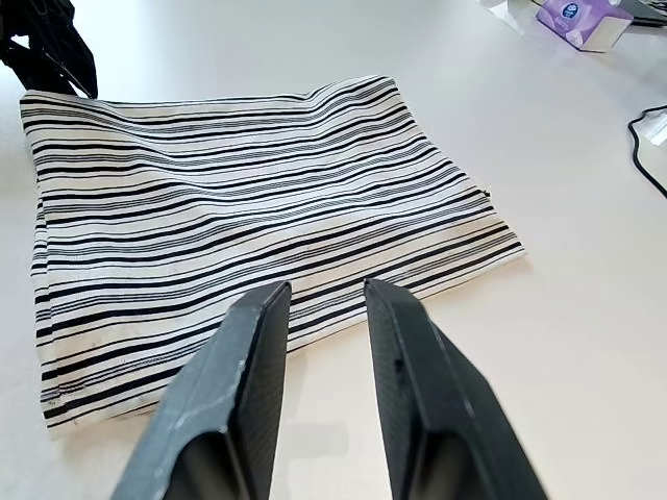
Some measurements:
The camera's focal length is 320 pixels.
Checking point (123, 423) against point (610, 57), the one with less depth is point (123, 423).
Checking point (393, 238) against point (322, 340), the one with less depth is point (322, 340).
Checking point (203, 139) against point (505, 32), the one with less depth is point (203, 139).
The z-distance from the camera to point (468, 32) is 485 mm.
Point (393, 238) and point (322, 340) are 94 mm apart.
